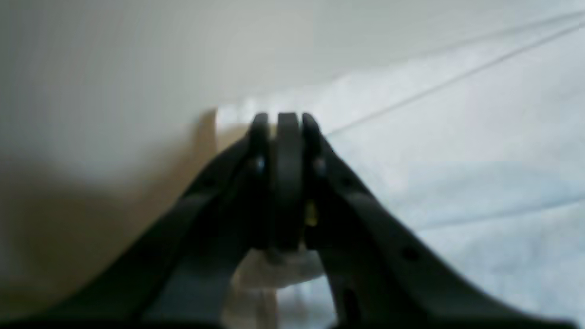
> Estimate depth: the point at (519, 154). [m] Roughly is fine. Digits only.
0.13
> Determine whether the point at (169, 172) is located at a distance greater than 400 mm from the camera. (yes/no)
No.
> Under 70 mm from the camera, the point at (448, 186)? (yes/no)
No.
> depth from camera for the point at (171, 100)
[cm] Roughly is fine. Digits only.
16
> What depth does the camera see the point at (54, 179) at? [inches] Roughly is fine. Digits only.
8
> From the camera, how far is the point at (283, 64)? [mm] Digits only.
146
